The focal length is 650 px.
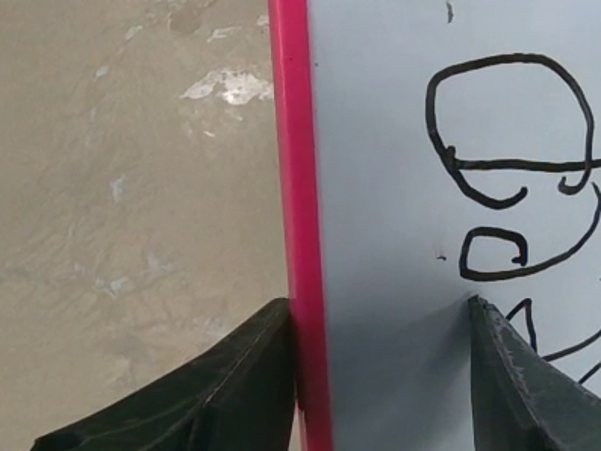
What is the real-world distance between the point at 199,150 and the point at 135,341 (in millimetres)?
102

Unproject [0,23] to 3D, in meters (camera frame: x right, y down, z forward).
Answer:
(-0.126, -0.087, 0.301)

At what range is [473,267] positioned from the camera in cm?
14.4

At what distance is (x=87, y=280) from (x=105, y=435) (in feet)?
0.86

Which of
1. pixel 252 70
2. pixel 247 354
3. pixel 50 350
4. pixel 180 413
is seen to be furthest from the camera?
pixel 50 350

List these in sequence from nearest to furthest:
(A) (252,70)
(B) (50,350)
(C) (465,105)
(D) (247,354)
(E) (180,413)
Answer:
1. (E) (180,413)
2. (D) (247,354)
3. (C) (465,105)
4. (A) (252,70)
5. (B) (50,350)

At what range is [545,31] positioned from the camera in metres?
0.14

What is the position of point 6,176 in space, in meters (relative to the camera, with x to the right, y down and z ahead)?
(-0.131, -0.023, 0.322)

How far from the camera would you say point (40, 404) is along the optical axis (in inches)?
14.01

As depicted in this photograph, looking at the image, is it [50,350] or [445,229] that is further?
[50,350]

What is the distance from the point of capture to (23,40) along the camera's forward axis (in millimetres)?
301

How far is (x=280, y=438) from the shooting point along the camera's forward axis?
0.12 metres

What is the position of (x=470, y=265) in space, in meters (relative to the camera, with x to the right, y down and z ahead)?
(0.039, 0.009, 0.144)

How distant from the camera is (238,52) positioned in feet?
0.94

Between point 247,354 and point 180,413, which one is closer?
point 180,413

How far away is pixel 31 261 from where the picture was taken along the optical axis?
13.09 inches

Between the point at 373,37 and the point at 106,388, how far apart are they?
275 mm

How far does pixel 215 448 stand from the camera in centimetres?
8.4

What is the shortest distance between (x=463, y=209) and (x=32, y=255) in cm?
25.0

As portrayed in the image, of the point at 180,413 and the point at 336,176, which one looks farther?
the point at 336,176

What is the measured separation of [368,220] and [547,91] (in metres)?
0.05

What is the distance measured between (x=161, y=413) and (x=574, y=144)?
0.11m

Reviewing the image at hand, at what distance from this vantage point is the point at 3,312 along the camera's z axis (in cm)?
34.3
